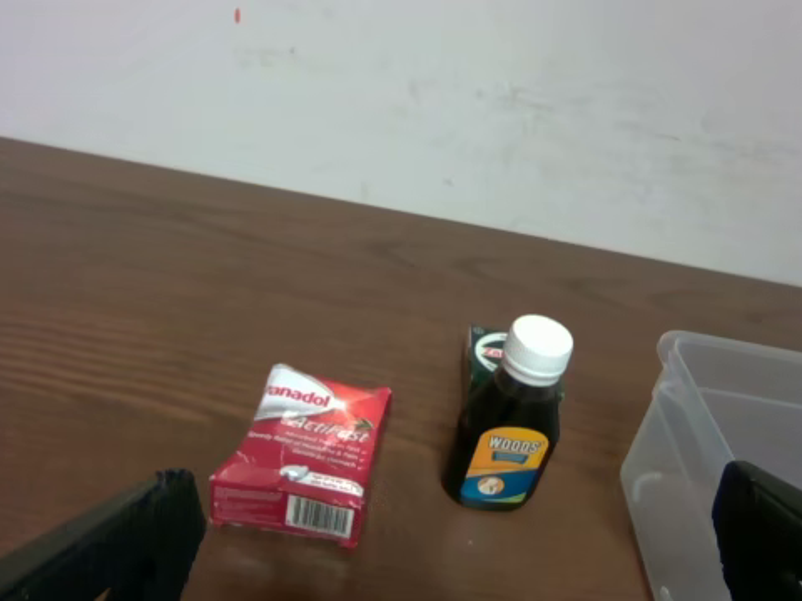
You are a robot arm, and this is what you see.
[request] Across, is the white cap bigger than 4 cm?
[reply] Nope
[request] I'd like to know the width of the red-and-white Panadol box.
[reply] 6 cm
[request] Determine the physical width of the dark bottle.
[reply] 5 cm
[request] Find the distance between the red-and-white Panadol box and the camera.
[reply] 25 cm
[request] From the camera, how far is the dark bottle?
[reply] 26 cm
